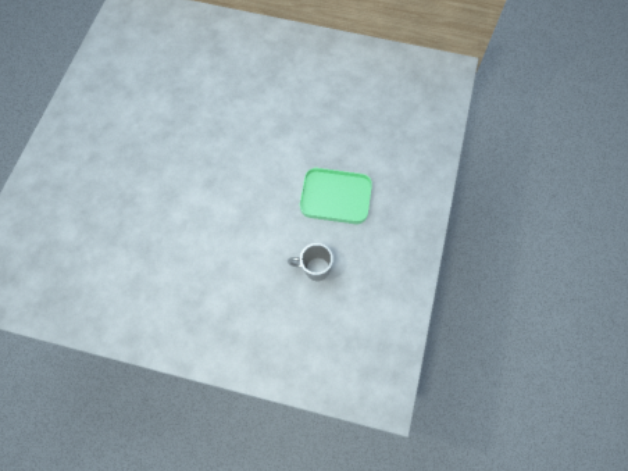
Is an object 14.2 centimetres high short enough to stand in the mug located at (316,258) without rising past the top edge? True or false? false
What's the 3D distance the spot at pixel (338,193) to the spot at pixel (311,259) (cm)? 18.5 centimetres
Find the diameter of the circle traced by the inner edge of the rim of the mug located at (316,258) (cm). 6.5 centimetres
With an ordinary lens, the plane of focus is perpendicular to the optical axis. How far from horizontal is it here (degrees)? 21 deg
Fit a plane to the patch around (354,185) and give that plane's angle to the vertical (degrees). 89 deg
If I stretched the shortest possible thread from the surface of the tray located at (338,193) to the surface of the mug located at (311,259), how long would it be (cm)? 9.4 centimetres
